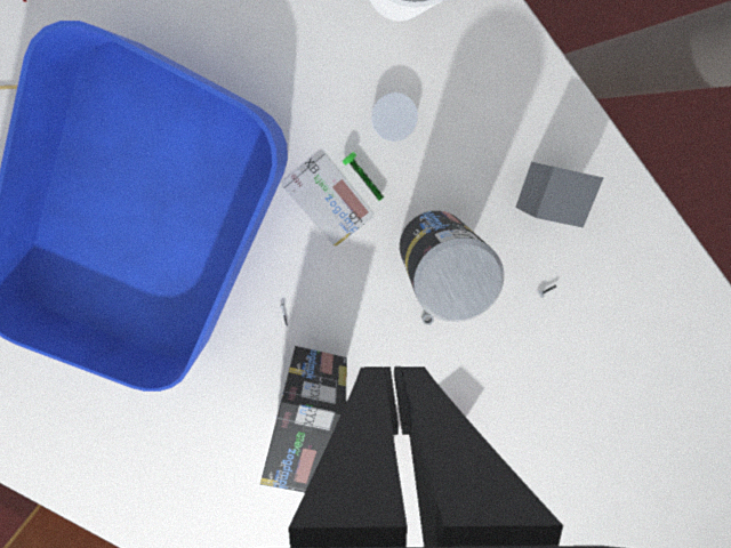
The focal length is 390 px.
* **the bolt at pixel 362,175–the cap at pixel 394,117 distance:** 61 mm
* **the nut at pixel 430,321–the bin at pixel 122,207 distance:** 347 mm
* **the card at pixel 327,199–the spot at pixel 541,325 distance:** 288 mm
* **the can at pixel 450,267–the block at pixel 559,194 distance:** 135 mm
